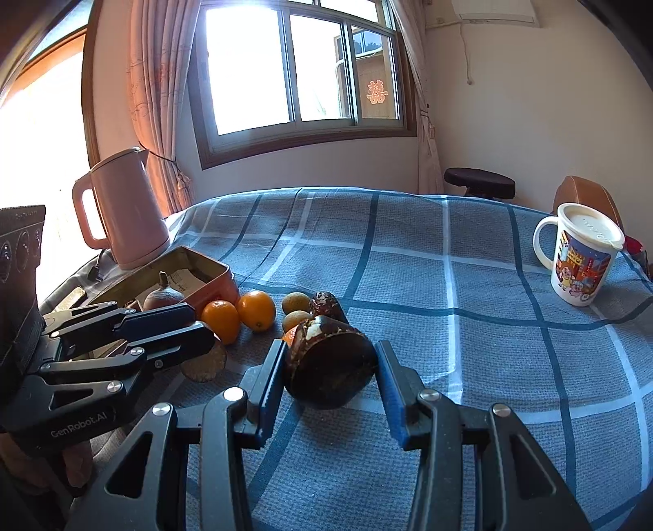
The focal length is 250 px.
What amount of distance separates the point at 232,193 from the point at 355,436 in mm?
1271

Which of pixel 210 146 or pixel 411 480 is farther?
pixel 210 146

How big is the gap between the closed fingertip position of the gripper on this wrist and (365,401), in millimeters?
57

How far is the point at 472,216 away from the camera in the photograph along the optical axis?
0.296 metres

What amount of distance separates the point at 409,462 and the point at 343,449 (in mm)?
41

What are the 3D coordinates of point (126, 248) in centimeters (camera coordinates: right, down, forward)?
(-39.9, -6.5, 37.0)

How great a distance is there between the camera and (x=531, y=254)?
0.830ft

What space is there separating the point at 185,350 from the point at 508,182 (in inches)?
81.81

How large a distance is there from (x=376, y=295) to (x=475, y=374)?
0.125 meters

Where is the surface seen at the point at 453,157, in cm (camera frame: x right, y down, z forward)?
(118.6, -118.9, 197.4)

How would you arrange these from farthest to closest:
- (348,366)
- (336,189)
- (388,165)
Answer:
(388,165) > (336,189) > (348,366)

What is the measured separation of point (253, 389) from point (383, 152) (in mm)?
2023

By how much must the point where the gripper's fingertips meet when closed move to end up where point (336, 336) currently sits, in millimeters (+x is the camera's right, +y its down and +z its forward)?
(2, -15, -33)

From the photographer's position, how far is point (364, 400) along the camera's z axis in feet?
0.513

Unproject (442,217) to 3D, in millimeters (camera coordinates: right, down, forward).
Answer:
(154, -87, 310)

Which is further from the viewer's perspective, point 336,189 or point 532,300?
point 336,189

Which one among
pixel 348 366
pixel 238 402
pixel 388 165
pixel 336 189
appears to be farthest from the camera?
pixel 388 165

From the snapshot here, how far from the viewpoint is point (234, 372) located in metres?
0.183

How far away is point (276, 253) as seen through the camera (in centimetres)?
33.4

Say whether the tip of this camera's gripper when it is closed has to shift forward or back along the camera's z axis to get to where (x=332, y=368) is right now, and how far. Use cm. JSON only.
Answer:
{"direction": "back", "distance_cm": 3.3}

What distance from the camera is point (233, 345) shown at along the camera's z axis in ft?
0.682

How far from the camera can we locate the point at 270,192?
423 mm

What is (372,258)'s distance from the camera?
30.6cm

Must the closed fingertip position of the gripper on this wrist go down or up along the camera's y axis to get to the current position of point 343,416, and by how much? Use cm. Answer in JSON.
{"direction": "down", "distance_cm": 5.2}

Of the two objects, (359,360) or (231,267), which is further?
(231,267)

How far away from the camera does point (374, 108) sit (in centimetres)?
166.4

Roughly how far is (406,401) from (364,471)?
0.082 metres
